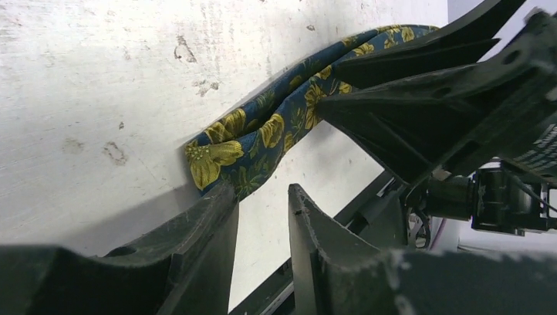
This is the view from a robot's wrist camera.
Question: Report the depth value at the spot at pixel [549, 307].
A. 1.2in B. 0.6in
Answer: A.

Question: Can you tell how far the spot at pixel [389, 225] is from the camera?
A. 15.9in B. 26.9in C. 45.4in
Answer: A.

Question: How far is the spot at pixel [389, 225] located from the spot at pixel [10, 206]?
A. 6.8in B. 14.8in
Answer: B.

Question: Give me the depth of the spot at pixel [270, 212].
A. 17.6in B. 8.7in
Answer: B.

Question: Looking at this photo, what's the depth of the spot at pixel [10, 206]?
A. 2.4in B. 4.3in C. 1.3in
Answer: B.

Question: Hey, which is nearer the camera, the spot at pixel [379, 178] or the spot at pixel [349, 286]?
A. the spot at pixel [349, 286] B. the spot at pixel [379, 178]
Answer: A.

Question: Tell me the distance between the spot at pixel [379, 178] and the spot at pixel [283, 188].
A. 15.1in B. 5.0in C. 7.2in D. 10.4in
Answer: C.

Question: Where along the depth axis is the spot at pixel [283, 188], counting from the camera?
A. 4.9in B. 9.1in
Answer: B.

